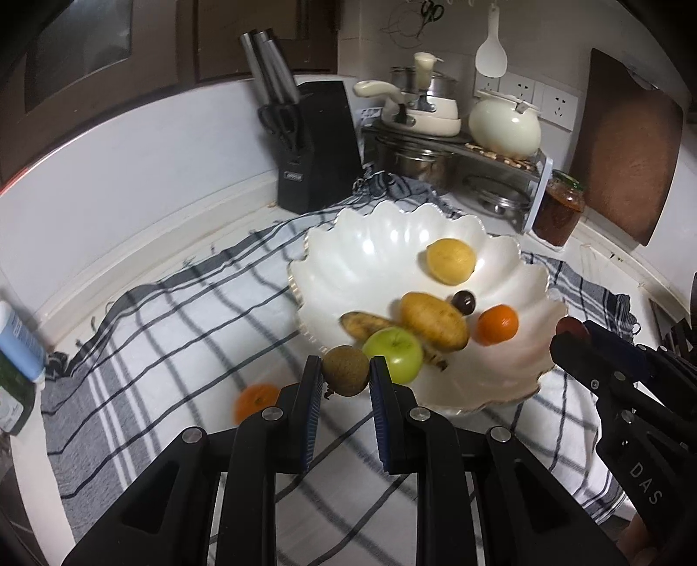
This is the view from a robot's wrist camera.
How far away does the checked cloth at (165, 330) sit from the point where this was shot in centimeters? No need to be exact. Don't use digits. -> twenty-seven centimetres
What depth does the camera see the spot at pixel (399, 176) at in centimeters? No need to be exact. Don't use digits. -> fifty centimetres
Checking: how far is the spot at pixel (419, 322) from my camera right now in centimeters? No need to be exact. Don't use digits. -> twenty-four centimetres
